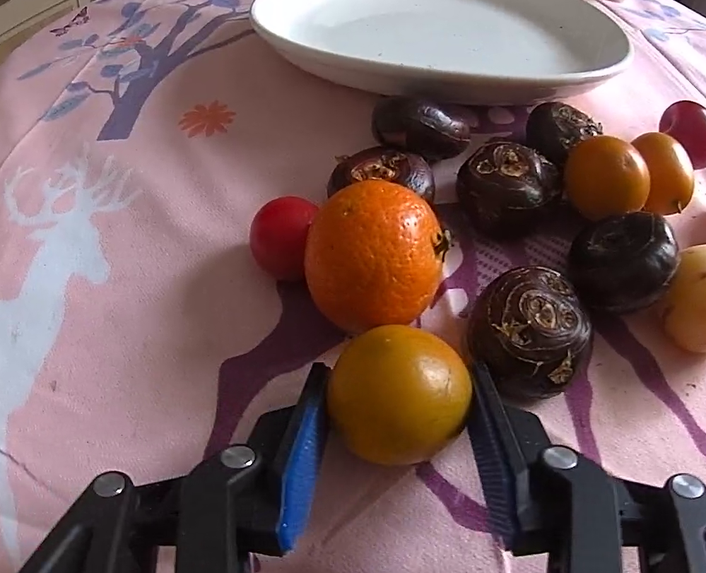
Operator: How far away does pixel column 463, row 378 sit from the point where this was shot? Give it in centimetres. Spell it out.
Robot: Eleven centimetres
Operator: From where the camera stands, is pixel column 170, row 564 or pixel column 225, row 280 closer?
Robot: Pixel column 170, row 564
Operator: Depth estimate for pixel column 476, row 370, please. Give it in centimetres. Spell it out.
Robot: Eleven centimetres
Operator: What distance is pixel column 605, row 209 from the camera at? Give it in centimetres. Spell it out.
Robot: Fourteen centimetres
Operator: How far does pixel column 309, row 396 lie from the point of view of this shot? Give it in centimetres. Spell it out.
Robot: Ten centimetres
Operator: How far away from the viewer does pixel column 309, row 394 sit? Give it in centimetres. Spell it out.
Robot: Ten centimetres
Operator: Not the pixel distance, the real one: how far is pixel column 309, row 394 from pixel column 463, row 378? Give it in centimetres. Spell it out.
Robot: Four centimetres
